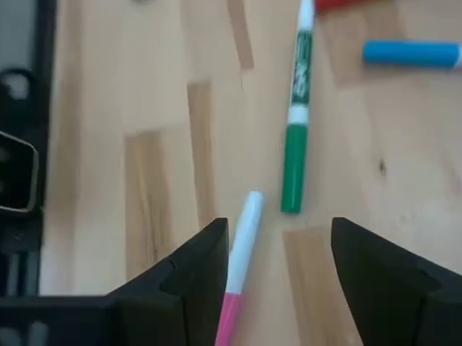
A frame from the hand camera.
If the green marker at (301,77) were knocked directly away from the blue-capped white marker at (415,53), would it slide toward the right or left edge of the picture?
left
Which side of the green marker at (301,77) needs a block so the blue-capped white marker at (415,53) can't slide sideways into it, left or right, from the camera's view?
right
